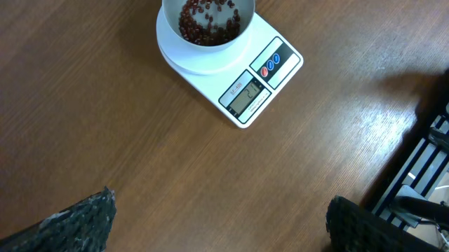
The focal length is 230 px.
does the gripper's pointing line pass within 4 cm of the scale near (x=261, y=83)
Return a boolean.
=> False
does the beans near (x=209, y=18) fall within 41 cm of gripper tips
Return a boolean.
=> True
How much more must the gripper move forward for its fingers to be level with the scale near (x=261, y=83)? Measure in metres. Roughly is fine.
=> The scale near (x=261, y=83): 0.28 m.
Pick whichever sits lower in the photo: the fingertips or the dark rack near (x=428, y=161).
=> In the photo, the fingertips appear lower than the dark rack near (x=428, y=161).
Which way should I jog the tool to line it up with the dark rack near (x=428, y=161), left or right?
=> Should be right.
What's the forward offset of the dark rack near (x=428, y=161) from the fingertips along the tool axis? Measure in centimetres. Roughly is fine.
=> Still 23 cm.
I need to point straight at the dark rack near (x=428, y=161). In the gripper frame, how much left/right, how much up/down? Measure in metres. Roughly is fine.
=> Move the gripper 0.32 m to the right and 0.13 m down.
